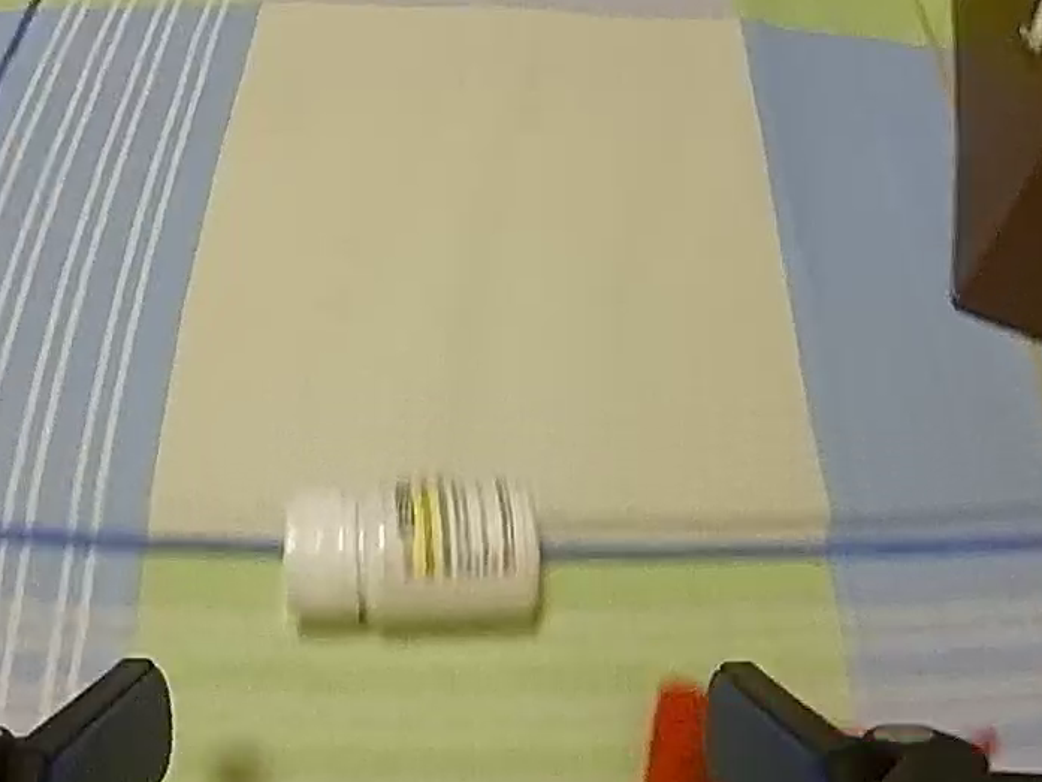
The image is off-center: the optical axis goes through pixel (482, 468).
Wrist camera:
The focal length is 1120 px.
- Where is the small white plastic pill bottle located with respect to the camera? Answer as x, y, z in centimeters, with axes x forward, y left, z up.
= (20.3, 0.2, -2.5)
